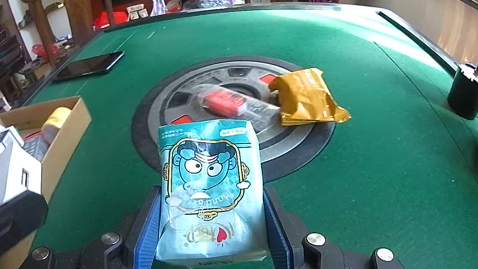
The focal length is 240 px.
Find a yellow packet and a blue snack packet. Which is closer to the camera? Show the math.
Yellow packet: pixel (308, 98), depth ~ 21.1 cm
Blue snack packet: pixel (211, 189), depth ~ 10.9 cm
Depths: 10.9 < 21.1
Closer to the camera: blue snack packet
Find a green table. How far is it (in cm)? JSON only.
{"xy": [393, 193], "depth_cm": 15.1}
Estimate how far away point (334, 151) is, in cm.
19.4
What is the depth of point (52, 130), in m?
0.232
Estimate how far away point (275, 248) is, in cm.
8.5
